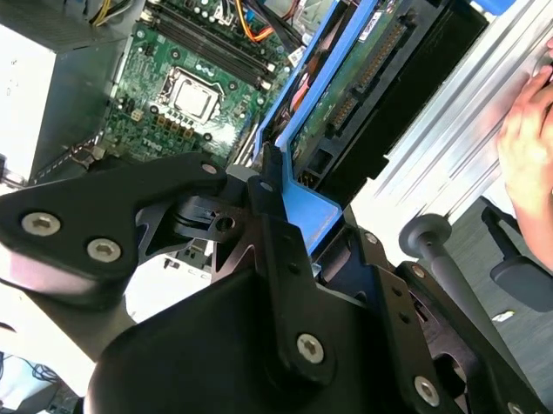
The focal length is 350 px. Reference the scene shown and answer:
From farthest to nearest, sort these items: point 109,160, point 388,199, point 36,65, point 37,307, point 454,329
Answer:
point 388,199 → point 109,160 → point 36,65 → point 454,329 → point 37,307

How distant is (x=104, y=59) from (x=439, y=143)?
0.432 metres

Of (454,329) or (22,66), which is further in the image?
(22,66)

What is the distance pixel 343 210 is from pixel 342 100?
43 millimetres

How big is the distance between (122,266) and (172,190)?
0.031 metres

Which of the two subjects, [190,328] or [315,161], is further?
[315,161]

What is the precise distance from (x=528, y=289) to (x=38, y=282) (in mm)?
906

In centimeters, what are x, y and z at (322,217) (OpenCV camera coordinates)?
(1.8, 0.4, 13.6)

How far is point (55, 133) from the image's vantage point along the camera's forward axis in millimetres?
338

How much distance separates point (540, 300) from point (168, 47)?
2.933ft

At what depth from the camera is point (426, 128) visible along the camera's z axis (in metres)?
0.463

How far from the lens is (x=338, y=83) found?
0.451 feet

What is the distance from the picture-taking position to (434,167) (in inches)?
19.37

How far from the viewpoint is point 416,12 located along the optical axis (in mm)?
112

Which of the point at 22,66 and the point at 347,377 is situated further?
the point at 22,66

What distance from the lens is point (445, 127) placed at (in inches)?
18.20

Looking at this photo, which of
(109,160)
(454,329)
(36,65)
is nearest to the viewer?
(454,329)

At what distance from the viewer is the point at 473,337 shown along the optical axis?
0.101 m

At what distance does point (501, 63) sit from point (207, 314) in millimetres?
498

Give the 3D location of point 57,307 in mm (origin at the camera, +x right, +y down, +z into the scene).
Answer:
(-42, 19, 65)

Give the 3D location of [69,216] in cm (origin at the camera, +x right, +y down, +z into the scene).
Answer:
(-4.3, 0.2, 7.1)

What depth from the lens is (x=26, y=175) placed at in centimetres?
32.8

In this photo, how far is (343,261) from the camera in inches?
5.03
